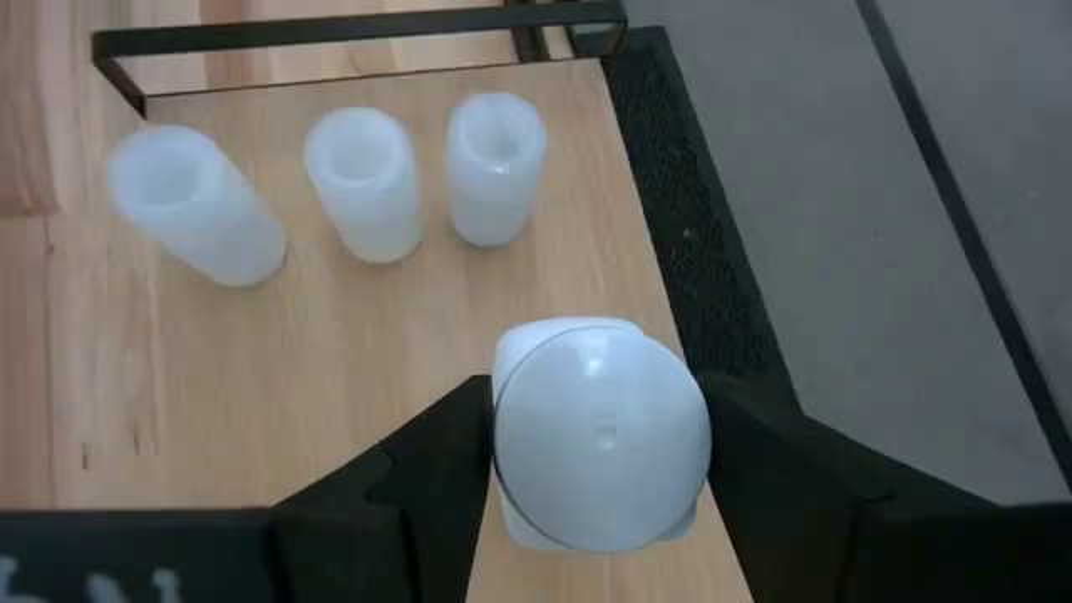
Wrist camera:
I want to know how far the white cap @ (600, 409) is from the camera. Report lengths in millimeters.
87
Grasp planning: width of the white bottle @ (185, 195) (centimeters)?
3.1
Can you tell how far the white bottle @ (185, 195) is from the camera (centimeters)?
15.2
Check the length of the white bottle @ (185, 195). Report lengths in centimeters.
6.4
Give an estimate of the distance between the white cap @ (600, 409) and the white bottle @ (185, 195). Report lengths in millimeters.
137
